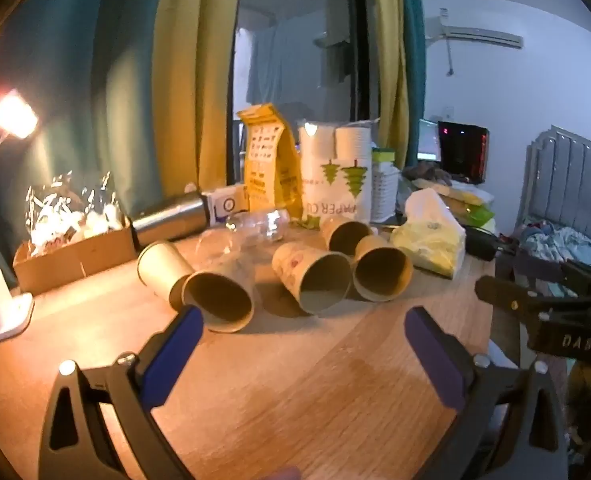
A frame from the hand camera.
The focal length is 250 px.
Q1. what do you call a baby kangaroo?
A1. a joey

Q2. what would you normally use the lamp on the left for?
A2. lighting up the desk

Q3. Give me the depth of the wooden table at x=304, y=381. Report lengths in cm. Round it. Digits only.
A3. 18

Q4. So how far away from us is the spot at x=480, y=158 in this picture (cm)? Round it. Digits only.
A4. 144

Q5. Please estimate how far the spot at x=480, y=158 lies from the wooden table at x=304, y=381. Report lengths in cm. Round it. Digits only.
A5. 206

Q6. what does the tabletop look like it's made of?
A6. it looks like it's made of wood.

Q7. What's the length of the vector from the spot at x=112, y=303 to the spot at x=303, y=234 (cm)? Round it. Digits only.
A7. 37

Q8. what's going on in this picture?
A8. a robot's black grippers are reaching over a desk with several cups lying on their sides, with bags and other household items behind them.

